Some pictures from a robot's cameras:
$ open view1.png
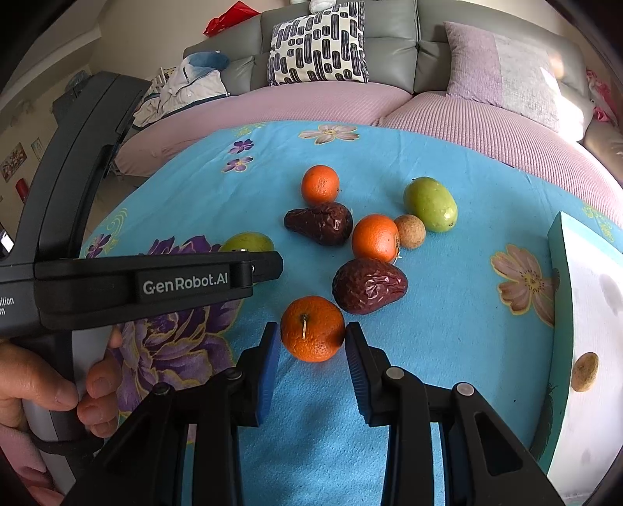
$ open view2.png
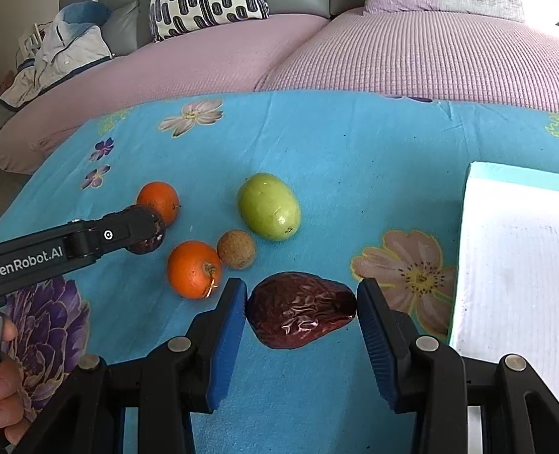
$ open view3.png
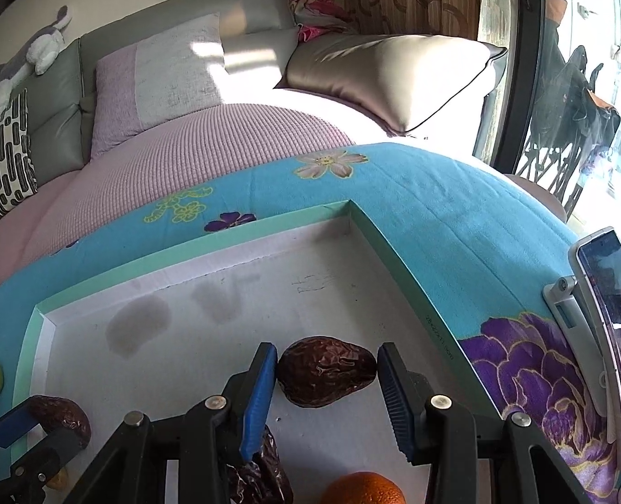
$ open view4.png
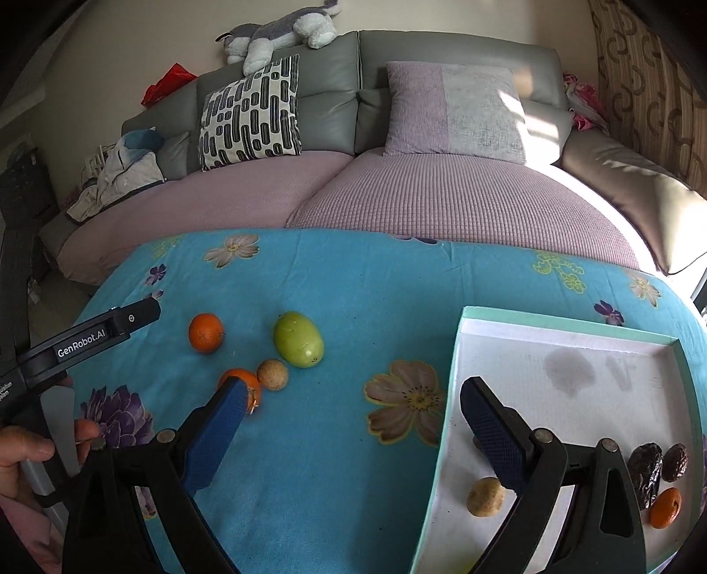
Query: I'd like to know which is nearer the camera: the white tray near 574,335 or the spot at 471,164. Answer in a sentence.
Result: In this photo, of the white tray near 574,335 and the spot at 471,164, the one closer to the camera is the white tray near 574,335.
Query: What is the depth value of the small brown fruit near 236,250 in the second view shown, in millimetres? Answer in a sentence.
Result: The image puts the small brown fruit near 236,250 in the second view shown at a depth of 191 millimeters.
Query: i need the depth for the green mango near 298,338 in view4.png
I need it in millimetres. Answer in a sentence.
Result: The image puts the green mango near 298,338 in view4.png at a depth of 206 millimeters.
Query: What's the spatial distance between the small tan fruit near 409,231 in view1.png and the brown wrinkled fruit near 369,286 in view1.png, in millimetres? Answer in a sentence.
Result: The 3D distance between the small tan fruit near 409,231 in view1.png and the brown wrinkled fruit near 369,286 in view1.png comes to 62 millimeters.
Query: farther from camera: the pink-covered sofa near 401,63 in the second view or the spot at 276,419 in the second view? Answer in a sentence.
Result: Comparing the pink-covered sofa near 401,63 in the second view with the spot at 276,419 in the second view, the object at greater depth is the pink-covered sofa near 401,63 in the second view.
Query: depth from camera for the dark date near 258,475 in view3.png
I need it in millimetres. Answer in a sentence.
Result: The range from the camera to the dark date near 258,475 in view3.png is 84 millimeters.
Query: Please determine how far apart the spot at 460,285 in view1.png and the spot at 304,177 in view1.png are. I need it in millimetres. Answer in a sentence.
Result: The vector from the spot at 460,285 in view1.png to the spot at 304,177 in view1.png has a length of 155 millimeters.
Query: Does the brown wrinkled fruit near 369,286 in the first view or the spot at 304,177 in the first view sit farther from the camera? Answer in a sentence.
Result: Between the brown wrinkled fruit near 369,286 in the first view and the spot at 304,177 in the first view, the one lying at greater depth is the spot at 304,177 in the first view.
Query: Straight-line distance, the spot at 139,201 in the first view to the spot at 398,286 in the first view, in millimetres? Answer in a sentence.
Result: The spot at 139,201 in the first view and the spot at 398,286 in the first view sit about 373 millimeters from each other.
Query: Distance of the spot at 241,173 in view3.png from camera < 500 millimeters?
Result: yes
